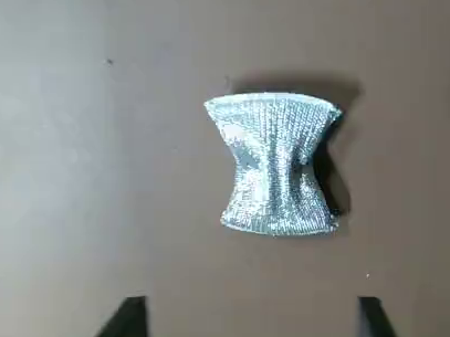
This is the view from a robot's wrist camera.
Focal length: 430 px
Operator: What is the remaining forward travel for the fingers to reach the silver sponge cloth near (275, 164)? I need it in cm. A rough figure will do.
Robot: ~17 cm
